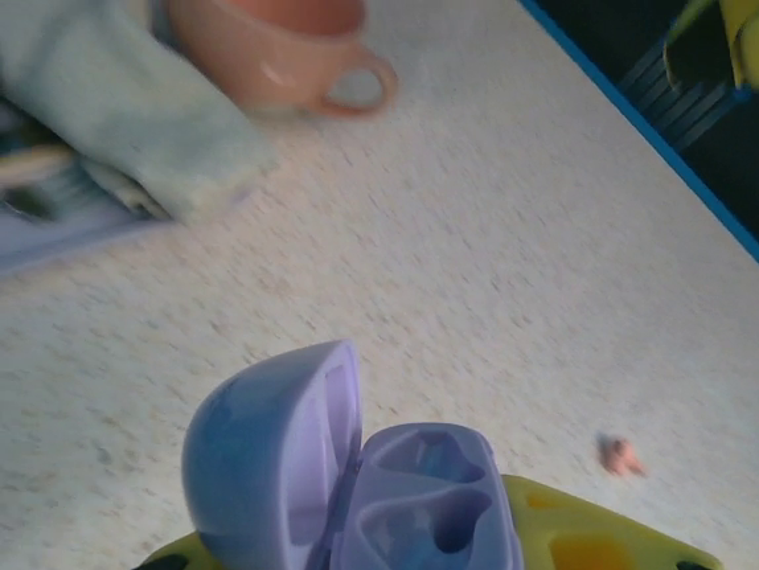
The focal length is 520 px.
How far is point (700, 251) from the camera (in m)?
0.543
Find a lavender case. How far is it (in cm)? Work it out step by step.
Location: (401, 515)
Opposite edges: (184, 487), (503, 487)
Size in pixels = 503 − 184 = 319 px
Real size ≈ 3.9 cm
Depth = focal length × real size / size in pixels = 520 × 3.9 / 319 = 6.4 cm
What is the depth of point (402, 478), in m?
0.070
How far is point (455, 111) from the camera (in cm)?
45.3
